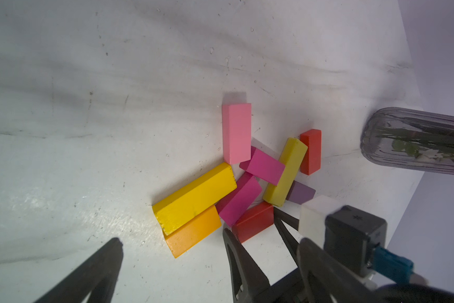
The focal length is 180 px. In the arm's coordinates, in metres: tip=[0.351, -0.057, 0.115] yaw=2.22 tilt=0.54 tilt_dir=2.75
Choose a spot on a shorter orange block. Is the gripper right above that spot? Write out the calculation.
Shorter orange block: at (206, 222)
Spot straight below the gripper: (168, 183)
Gap right in the picture: about 0.036 m
Gap up in the picture: about -0.046 m
Picture right, in the arm's axes = (cos(yaw), sin(yaw)) = (cos(2.22), sin(2.22)) = (-0.605, 0.797)
Picture up, in the arm's axes = (-sin(yaw), cos(yaw)) = (-0.797, -0.605)
Move = gap right * picture right + gap up * picture up = 0.036 * (-0.605, 0.797) + (-0.046) * (-0.797, -0.605) = (0.015, 0.057) m
New position = tip + move = (0.351, -0.057) + (0.015, 0.057) = (0.366, 0.000) m
Length of the move = sqrt(0.015^2 + 0.057^2) = 0.059 m
Lined up (within 0.02 m)? 0.059 >= 0.02, so no
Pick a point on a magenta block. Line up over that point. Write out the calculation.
Magenta block: at (232, 205)
Spot straight below the gripper: (168, 183)
Gap right in the picture: about 0.070 m
Gap up in the picture: about -0.035 m
Picture right, in the arm's axes = (cos(yaw), sin(yaw)) = (cos(2.22), sin(2.22)) = (-0.605, 0.797)
Picture up, in the arm's axes = (-sin(yaw), cos(yaw)) = (-0.797, -0.605)
Move = gap right * picture right + gap up * picture up = 0.070 * (-0.605, 0.797) + (-0.035) * (-0.797, -0.605) = (-0.014, 0.077) m
New position = tip + move = (0.351, -0.057) + (-0.014, 0.077) = (0.337, 0.020) m
Length of the move = sqrt((-0.014)^2 + 0.077^2) = 0.078 m
Lined up before the move (within 0.02 m)? 0.078 >= 0.02, so no
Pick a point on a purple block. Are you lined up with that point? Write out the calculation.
Purple block: at (300, 194)
Spot straight below the gripper: (168, 183)
Gap right in the picture: about 0.191 m
Gap up in the picture: about -0.048 m
Picture right, in the arm's axes = (cos(yaw), sin(yaw)) = (cos(2.22), sin(2.22)) = (-0.605, 0.797)
Picture up, in the arm's axes = (-sin(yaw), cos(yaw)) = (-0.797, -0.605)
Move = gap right * picture right + gap up * picture up = 0.191 * (-0.605, 0.797) + (-0.048) * (-0.797, -0.605) = (-0.077, 0.181) m
New position = tip + move = (0.351, -0.057) + (-0.077, 0.181) = (0.274, 0.124) m
Length of the move = sqrt((-0.077)^2 + 0.181^2) = 0.197 m
Lined up (within 0.02 m)? 0.197 >= 0.02, so no
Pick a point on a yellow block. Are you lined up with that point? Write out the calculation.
Yellow block: at (295, 148)
Spot straight below the gripper: (168, 183)
Gap right in the picture: about 0.167 m
Gap up in the picture: about 0.020 m
Picture right, in the arm's axes = (cos(yaw), sin(yaw)) = (cos(2.22), sin(2.22)) = (-0.605, 0.797)
Picture up, in the arm's axes = (-sin(yaw), cos(yaw)) = (-0.797, -0.605)
Move = gap right * picture right + gap up * picture up = 0.167 * (-0.605, 0.797) + 0.020 * (-0.797, -0.605) = (-0.117, 0.121) m
New position = tip + move = (0.351, -0.057) + (-0.117, 0.121) = (0.234, 0.064) m
Length of the move = sqrt((-0.117)^2 + 0.121^2) = 0.168 m
Lined up (within 0.02 m)? 0.168 >= 0.02, so no
